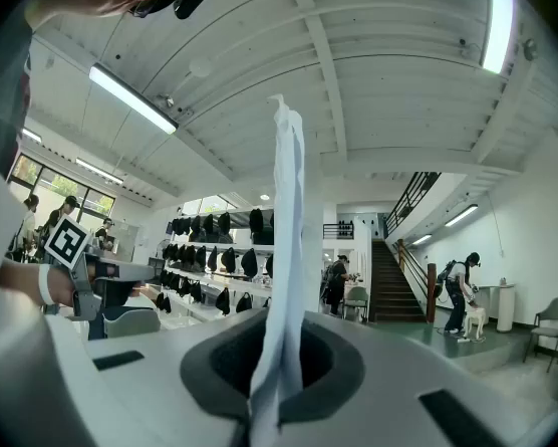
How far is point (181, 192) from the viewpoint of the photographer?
344.6 cm

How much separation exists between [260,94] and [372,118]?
121.8 cm

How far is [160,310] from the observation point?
1.746 m

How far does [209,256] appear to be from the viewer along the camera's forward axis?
164.7cm

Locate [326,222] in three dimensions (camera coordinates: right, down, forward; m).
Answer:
(2.272, -0.060, 7.053)

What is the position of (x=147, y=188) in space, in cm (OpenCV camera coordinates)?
(-367.9, -103.7, 340.0)

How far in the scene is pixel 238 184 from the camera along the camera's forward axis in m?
2.613

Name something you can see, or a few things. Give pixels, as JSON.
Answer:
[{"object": "sheet", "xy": [287, 239]}]

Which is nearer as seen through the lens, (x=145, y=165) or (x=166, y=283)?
(x=166, y=283)

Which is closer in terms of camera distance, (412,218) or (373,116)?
(373,116)

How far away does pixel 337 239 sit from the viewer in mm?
6523

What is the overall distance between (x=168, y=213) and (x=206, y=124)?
4.001 meters

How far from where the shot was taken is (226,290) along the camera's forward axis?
1.352m

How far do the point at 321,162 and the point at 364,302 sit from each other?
2.582 m

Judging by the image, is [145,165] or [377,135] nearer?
[377,135]

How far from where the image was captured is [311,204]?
1.833 metres

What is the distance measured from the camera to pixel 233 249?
1503 millimetres

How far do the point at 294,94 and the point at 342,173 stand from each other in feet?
3.658
